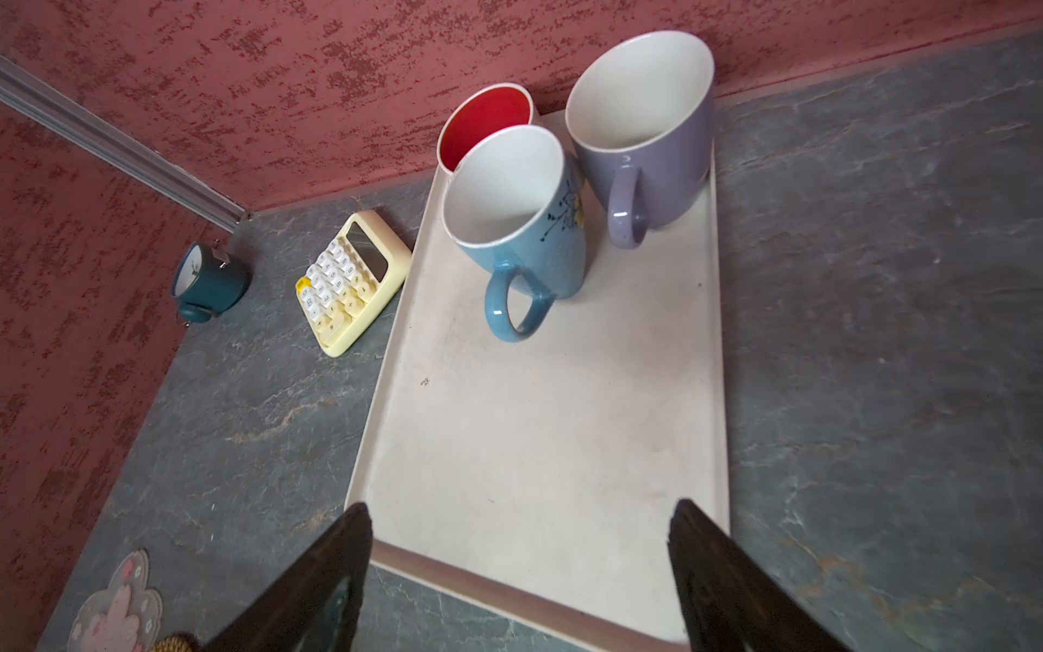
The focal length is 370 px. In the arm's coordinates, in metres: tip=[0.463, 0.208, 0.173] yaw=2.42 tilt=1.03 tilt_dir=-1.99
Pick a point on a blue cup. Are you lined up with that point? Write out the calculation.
Blue cup: pixel (512, 211)
Going straight down, the gripper lands at: (627, 524)
Gap right in the image ≈ -0.040 m
Gap up in the image ≈ 0.185 m
Image right, in the arm's axes = (cos(yaw), sin(yaw)) = (cos(2.42), sin(2.42)) = (-0.751, 0.661)
Image up, in the arm's axes = (-sin(yaw), cos(yaw)) = (-0.661, -0.751)
Move = gap right × image right + gap up × image up = -0.040 × (-0.751, 0.661) + 0.185 × (-0.661, -0.751) = (-0.092, -0.165) m
Goal = tip + move = (0.463, 0.208) + (-0.092, -0.165) = (0.371, 0.043) m
Length of the move = √((-0.092)² + (-0.165)²) = 0.189 m
Lined up (within 0.02 m)? 0.189 ≥ 0.02, so no
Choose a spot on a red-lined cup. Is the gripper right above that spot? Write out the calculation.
Red-lined cup: pixel (501, 107)
Going straight down, the gripper lands at: (627, 524)
Gap right in the image ≈ -0.044 m
Gap up in the image ≈ 0.283 m
Image right, in the arm's axes = (cos(yaw), sin(yaw)) = (cos(2.42), sin(2.42)) = (-0.751, 0.661)
Image up, in the arm's axes = (-sin(yaw), cos(yaw)) = (-0.661, -0.751)
Move = gap right × image right + gap up × image up = -0.044 × (-0.751, 0.661) + 0.283 × (-0.661, -0.751) = (-0.154, -0.242) m
Goal = tip + move = (0.463, 0.208) + (-0.154, -0.242) = (0.309, -0.034) m
Length of the move = √((-0.154)² + (-0.242)²) = 0.287 m
Lined up (within 0.02 m)? 0.287 ≥ 0.02, so no
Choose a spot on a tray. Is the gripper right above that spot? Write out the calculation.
Tray: pixel (534, 451)
Going straight down, the gripper lands at: (627, 524)
Gap right in the image ≈ -0.058 m
Gap up in the image ≈ 0.043 m
Image right, in the arm's axes = (cos(yaw), sin(yaw)) = (cos(2.42), sin(2.42)) = (-0.751, 0.661)
Image up, in the arm's axes = (-sin(yaw), cos(yaw)) = (-0.661, -0.751)
Move = gap right × image right + gap up × image up = -0.058 × (-0.751, 0.661) + 0.043 × (-0.661, -0.751) = (0.015, -0.071) m
Goal = tip + move = (0.463, 0.208) + (0.015, -0.071) = (0.478, 0.137) m
Length of the move = √(0.015² + (-0.071)²) = 0.073 m
Lined up (within 0.02 m)? 0.073 ≥ 0.02, so no
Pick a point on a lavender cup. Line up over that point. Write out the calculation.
Lavender cup: pixel (639, 110)
Going straight down, the gripper lands at: (627, 524)
Gap right in the image ≈ 0.056 m
Gap up in the image ≈ 0.241 m
Image right, in the arm's axes = (cos(yaw), sin(yaw)) = (cos(2.42), sin(2.42)) = (-0.751, 0.661)
Image up, in the arm's axes = (-sin(yaw), cos(yaw)) = (-0.661, -0.751)
Move = gap right × image right + gap up × image up = 0.056 × (-0.751, 0.661) + 0.241 × (-0.661, -0.751) = (-0.201, -0.144) m
Goal = tip + move = (0.463, 0.208) + (-0.201, -0.144) = (0.262, 0.064) m
Length of the move = √((-0.201)² + (-0.144)²) = 0.247 m
Lined up before the move (within 0.02 m)? 0.247 ≥ 0.02, so no
